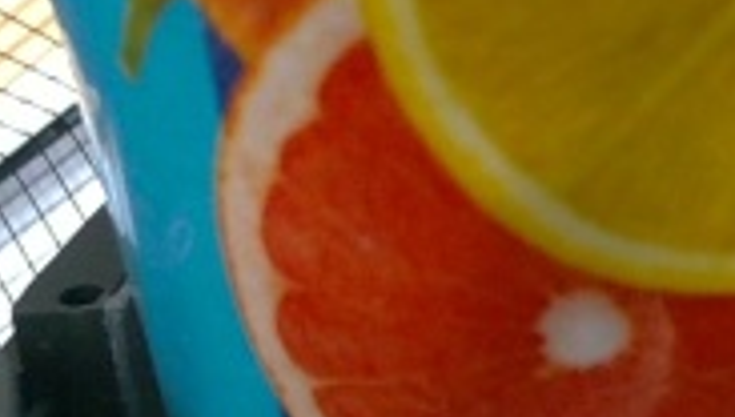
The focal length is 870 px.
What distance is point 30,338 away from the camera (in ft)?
0.261

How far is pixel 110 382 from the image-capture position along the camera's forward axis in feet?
0.263

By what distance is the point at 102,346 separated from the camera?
79 mm

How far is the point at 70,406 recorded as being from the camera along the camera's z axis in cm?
8.2

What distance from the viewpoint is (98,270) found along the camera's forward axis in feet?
0.285

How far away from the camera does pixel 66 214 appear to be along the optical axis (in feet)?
1.079

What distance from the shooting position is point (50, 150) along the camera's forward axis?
1.092 ft

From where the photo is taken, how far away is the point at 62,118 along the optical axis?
0.331 meters

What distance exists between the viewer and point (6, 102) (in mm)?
328
